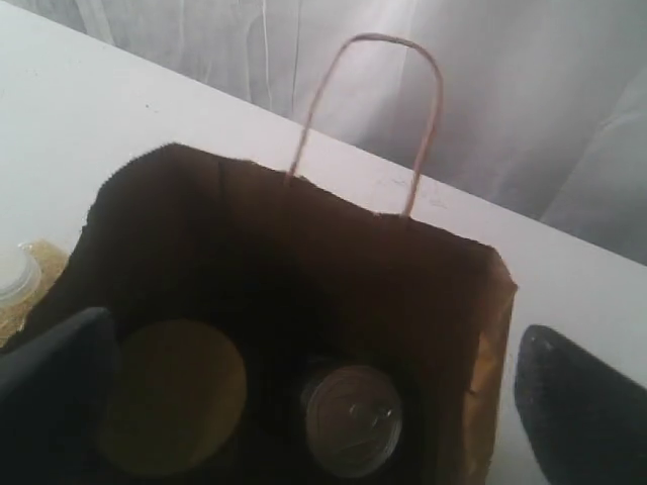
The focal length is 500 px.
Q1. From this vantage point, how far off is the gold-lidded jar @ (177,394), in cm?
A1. 28.2

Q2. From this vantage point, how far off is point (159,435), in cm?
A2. 26.8

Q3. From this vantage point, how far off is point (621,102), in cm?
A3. 50.9

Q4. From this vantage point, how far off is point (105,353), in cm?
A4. 11.3

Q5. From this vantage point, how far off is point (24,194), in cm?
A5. 56.8

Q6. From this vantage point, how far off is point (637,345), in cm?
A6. 50.7

